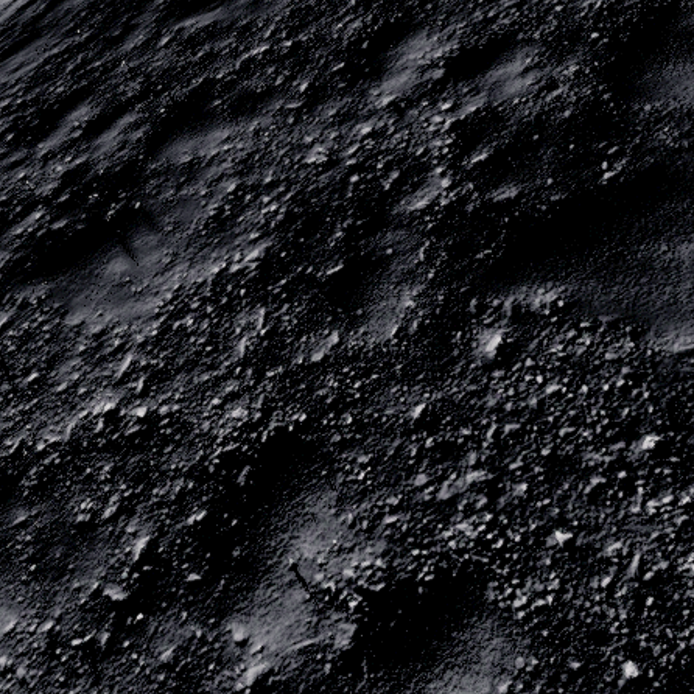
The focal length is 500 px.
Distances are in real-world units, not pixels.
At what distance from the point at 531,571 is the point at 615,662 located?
0.42m

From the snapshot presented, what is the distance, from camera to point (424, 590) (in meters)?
2.40

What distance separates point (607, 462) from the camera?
246cm

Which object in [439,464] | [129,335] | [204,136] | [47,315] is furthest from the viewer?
[204,136]

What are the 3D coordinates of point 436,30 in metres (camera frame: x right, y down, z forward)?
(0.80, -2.88, 4.45)

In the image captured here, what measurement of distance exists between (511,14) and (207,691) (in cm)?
528

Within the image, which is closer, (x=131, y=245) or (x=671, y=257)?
(x=671, y=257)

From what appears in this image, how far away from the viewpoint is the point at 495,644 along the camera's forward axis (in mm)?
2236

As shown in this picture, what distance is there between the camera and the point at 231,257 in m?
3.83

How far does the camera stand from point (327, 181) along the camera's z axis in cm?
392

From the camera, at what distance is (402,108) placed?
407 cm

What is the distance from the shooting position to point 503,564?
2373 mm

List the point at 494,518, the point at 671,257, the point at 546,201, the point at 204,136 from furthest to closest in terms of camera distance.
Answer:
1. the point at 204,136
2. the point at 546,201
3. the point at 671,257
4. the point at 494,518

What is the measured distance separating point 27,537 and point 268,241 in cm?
256

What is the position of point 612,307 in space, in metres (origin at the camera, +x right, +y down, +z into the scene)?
(1.45, -0.22, 2.80)

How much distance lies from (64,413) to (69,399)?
0.36 ft

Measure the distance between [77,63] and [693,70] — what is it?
23.5 feet

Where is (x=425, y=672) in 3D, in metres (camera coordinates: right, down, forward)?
(0.34, 1.42, 2.25)

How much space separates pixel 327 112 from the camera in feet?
14.2

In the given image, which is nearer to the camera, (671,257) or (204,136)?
(671,257)

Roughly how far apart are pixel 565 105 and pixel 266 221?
2340 millimetres

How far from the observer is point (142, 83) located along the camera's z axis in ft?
18.7

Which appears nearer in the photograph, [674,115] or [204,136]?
[674,115]
